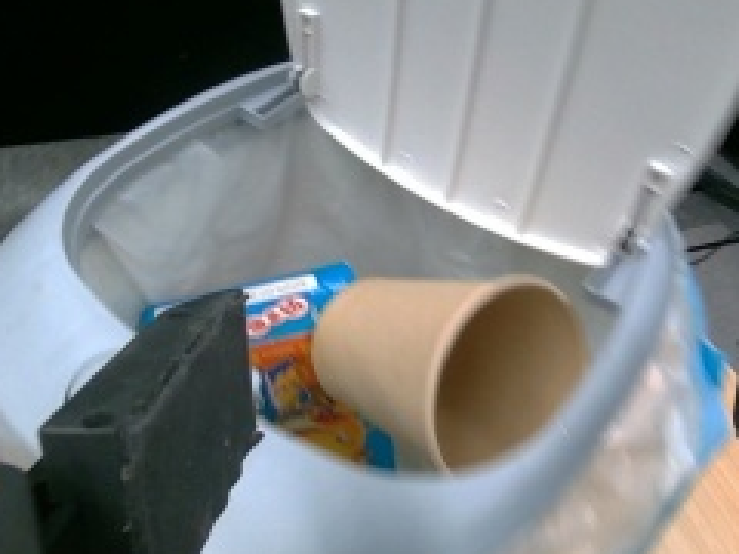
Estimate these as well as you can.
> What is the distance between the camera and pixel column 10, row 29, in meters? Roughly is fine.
1.32m
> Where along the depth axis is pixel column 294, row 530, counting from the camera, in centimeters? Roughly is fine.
15cm
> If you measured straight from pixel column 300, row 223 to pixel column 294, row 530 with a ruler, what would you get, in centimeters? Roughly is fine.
19cm
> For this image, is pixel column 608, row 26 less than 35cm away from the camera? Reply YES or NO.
YES
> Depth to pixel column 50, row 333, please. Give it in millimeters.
185mm
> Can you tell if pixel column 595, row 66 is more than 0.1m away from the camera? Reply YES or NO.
YES
